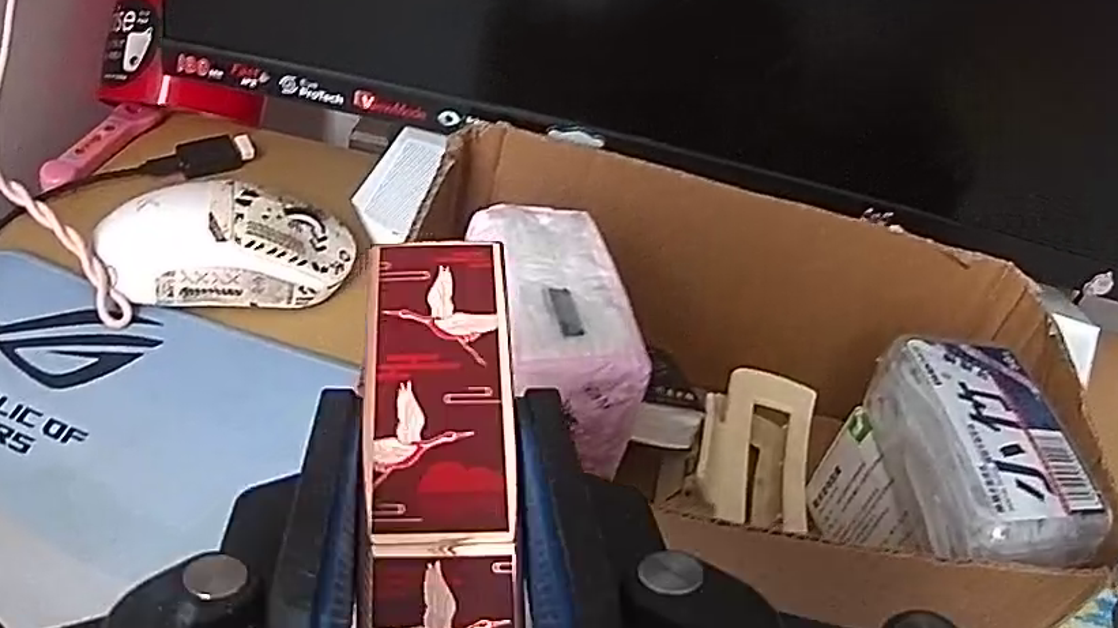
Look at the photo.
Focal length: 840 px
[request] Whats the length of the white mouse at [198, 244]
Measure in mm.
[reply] roughly 119 millimetres
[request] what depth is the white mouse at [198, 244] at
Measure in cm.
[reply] roughly 34.2 centimetres
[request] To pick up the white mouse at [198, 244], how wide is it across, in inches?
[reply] roughly 2.2 inches
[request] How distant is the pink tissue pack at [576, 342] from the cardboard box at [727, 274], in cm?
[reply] roughly 13.4 centimetres
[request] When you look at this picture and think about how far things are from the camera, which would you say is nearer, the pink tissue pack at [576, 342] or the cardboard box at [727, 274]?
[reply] the pink tissue pack
